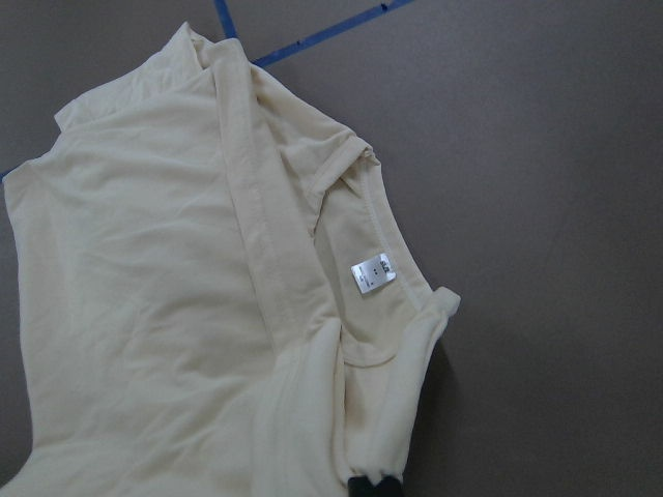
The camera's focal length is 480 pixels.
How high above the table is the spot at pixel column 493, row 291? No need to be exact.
approx. 0 cm
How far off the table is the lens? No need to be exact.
approx. 32 cm
